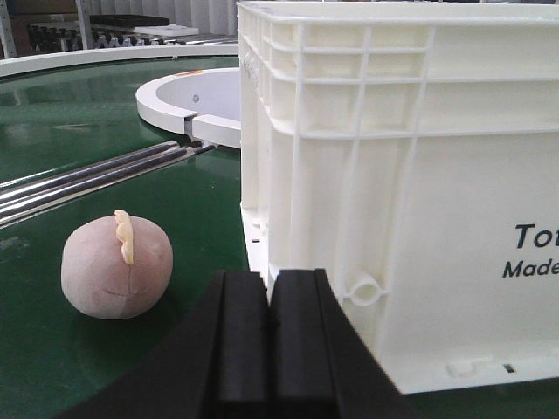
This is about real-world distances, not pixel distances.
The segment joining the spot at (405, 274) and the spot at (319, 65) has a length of 129 millimetres.
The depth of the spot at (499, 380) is 270 millimetres.
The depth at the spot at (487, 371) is 273 millimetres.
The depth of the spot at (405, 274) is 244 millimetres.
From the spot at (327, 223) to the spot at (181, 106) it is 878 millimetres.
